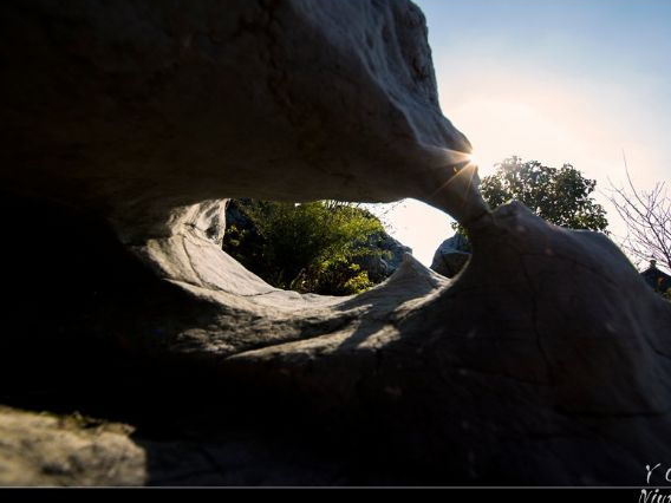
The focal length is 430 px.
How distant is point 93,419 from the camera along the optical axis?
220 cm

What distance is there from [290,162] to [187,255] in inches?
69.1

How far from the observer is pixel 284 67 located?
6.26 ft

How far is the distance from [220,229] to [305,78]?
351cm

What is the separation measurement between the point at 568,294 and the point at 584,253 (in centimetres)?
38

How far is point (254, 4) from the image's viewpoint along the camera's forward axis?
1678 mm

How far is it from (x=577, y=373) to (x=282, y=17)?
2067mm

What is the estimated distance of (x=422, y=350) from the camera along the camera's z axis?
7.59 ft

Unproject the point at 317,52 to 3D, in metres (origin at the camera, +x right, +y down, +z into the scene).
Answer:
(-0.08, -0.88, 1.91)

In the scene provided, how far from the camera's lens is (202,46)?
5.68ft

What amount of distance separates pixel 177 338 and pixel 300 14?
2.09 metres

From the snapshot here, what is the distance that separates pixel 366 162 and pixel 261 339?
1305mm

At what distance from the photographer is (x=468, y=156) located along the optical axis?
2.87 metres

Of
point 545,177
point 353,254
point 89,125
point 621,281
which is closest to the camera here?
point 89,125

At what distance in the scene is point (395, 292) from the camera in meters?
3.62

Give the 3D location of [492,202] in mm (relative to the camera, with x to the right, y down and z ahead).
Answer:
(4623, -1450, 13028)

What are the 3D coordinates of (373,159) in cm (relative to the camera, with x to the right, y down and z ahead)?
(22, -53, 253)

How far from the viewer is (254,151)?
8.00 ft

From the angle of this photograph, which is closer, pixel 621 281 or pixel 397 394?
pixel 397 394

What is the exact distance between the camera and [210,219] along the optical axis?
4.85 m

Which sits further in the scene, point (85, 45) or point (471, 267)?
point (471, 267)

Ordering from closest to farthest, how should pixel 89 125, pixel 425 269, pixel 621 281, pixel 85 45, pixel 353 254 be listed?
pixel 85 45
pixel 89 125
pixel 621 281
pixel 425 269
pixel 353 254

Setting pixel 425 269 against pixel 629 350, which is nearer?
pixel 629 350
